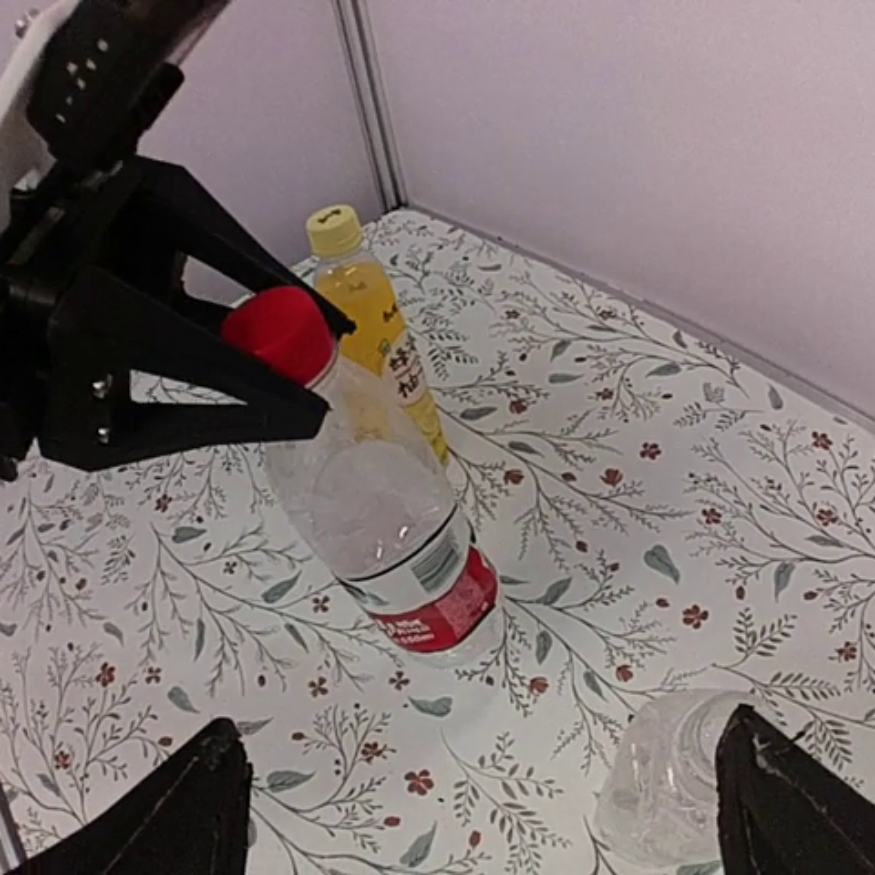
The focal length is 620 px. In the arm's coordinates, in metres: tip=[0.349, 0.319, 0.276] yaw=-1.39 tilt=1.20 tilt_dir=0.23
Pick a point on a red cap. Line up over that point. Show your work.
Red cap: at (281, 327)
Where the gripper would land: (544, 859)
Offset right in the picture ≈ -0.053 m
Offset up in the picture ≈ 0.111 m
Picture right, in the arm's axes = (cos(yaw), sin(yaw)) = (cos(-1.39), sin(-1.39)) = (0.180, -0.984)
Picture up, in the arm's axes = (-sin(yaw), cos(yaw)) = (0.984, 0.180)
Move = offset right × picture right + offset up × picture up = -0.053 × (0.180, -0.984) + 0.111 × (0.984, 0.180) = (0.100, 0.072) m
Target = tip + move = (0.349, 0.319) + (0.100, 0.072) = (0.449, 0.391) m
Length of the move = √(0.100² + 0.072²) = 0.123 m
Lined up already (within 0.02 m)? 0.123 ≥ 0.02, so no
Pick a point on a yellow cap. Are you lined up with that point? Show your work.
Yellow cap: at (334, 226)
Where the gripper would land: (544, 859)
Offset right in the picture ≈ -0.083 m
Offset up in the picture ≈ 0.284 m
Picture right, in the arm's axes = (cos(yaw), sin(yaw)) = (cos(-1.39), sin(-1.39)) = (0.180, -0.984)
Picture up, in the arm's axes = (-sin(yaw), cos(yaw)) = (0.984, 0.180)
Move = offset right × picture right + offset up × picture up = -0.083 × (0.180, -0.984) + 0.284 × (0.984, 0.180) = (0.265, 0.133) m
Target = tip + move = (0.349, 0.319) + (0.265, 0.133) = (0.614, 0.452) m
Length of the move = √(0.265² + 0.133²) = 0.297 m
Lined up (within 0.02 m)? 0.297 ≥ 0.02, so no
